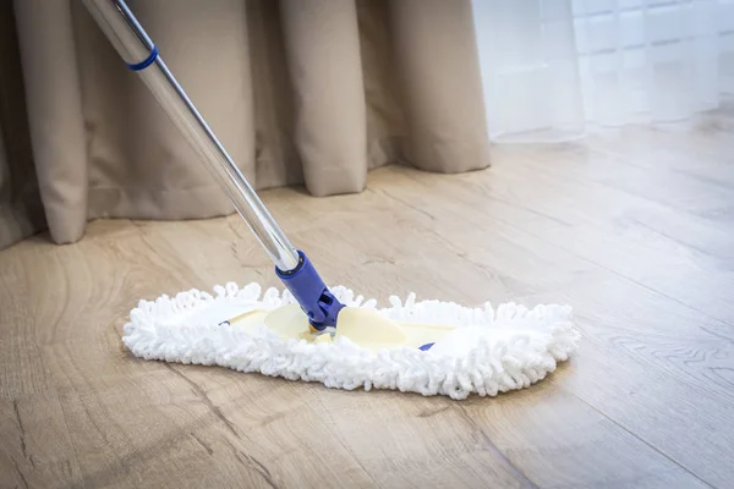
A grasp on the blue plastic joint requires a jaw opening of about 3 cm.
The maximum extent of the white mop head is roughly 43 cm.
